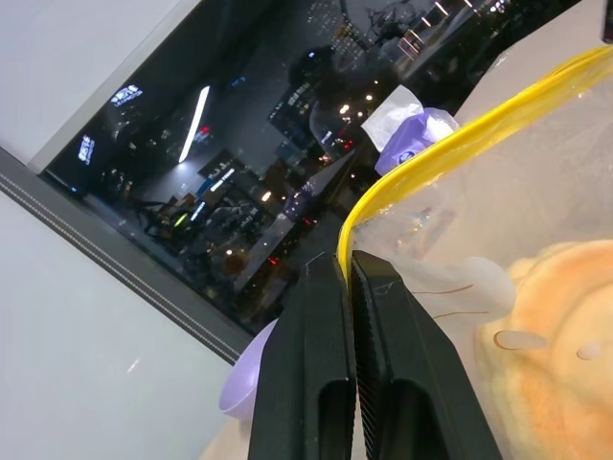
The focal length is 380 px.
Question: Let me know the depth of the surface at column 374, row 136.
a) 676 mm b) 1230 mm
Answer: a) 676 mm

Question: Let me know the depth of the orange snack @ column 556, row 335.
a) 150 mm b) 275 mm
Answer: a) 150 mm

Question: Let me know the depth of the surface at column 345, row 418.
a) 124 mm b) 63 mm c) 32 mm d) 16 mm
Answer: b) 63 mm

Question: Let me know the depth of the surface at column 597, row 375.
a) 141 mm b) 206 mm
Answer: a) 141 mm

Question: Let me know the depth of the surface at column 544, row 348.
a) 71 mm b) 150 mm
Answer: b) 150 mm

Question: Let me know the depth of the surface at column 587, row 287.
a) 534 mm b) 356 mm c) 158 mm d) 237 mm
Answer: c) 158 mm

